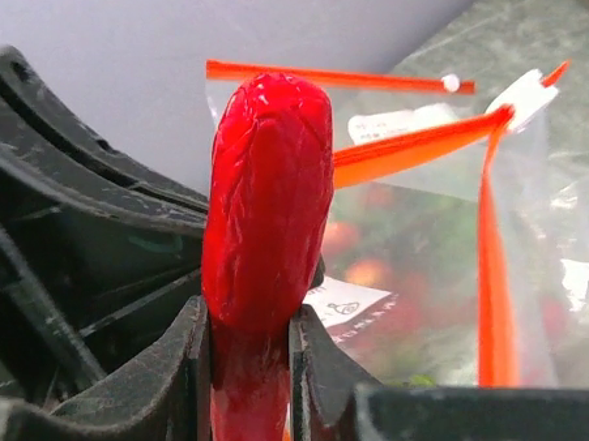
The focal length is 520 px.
If I'm looking through this camera, how far away is point x=43, y=223 in cm? Answer in JSON. Answer: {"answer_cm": 13.7}
Locate the long red toy chili pepper and estimate the distance from the camera (cm). Answer in JSON. Answer: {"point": [263, 202], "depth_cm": 11.1}
